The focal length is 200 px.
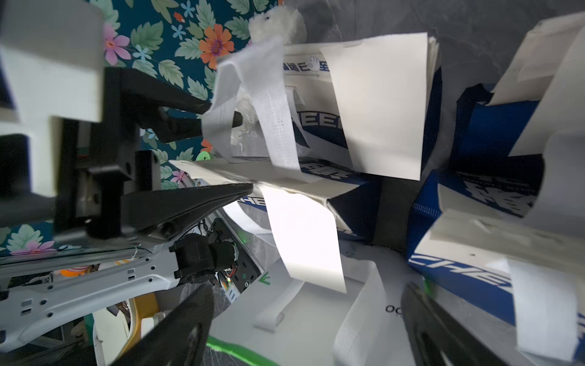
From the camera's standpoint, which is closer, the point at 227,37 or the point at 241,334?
the point at 241,334

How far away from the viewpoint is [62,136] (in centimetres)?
11.1

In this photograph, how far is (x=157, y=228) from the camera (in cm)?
13.0

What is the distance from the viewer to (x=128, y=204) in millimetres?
121

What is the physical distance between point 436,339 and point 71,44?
157mm

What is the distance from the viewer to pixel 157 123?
160 millimetres

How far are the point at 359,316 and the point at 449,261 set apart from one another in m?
0.084

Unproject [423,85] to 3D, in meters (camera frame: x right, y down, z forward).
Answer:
(0.079, -0.056, 0.134)

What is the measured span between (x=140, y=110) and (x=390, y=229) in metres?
0.364

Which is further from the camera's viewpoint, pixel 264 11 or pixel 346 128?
pixel 264 11

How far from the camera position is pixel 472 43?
1.091ft

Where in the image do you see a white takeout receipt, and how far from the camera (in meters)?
(304, 238), 0.188 meters

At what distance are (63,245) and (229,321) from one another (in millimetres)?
160

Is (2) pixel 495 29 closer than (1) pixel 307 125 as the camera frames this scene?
No

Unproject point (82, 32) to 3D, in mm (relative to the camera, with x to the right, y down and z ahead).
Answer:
(-77, -47, 72)

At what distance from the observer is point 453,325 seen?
0.068 metres

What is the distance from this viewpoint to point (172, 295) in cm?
61.7

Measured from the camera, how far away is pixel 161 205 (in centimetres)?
12.8
